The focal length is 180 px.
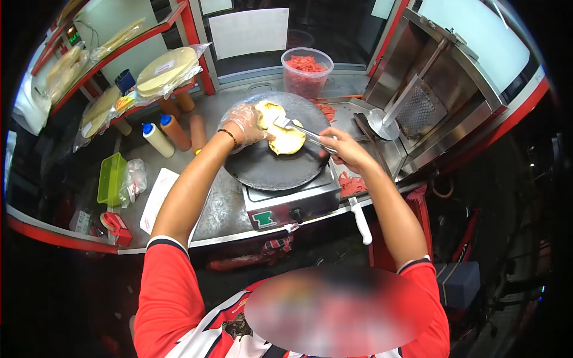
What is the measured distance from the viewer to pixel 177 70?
38.5 cm

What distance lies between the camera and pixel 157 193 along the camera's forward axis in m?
0.603

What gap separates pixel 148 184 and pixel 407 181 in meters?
1.076

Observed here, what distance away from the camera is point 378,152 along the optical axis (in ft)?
2.026

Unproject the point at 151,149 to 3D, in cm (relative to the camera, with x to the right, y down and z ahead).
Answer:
(-62.2, -14.7, 68.2)

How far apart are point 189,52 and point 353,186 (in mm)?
702

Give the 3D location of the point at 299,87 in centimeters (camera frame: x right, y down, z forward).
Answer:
(6.0, -37.7, 66.6)

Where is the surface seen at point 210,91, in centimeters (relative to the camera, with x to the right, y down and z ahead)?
(-35.2, -42.7, 74.4)

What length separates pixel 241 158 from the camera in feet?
1.670

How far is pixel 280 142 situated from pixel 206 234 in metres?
0.388

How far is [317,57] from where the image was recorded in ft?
2.209

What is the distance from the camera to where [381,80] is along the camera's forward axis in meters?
0.676

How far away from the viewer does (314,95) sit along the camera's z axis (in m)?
0.722

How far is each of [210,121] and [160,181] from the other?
1.093ft

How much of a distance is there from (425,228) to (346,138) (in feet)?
2.094

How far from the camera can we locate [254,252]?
1110 mm

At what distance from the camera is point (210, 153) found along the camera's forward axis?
1.181 ft

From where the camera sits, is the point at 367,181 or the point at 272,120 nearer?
the point at 367,181

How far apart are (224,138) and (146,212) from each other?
1.673 feet
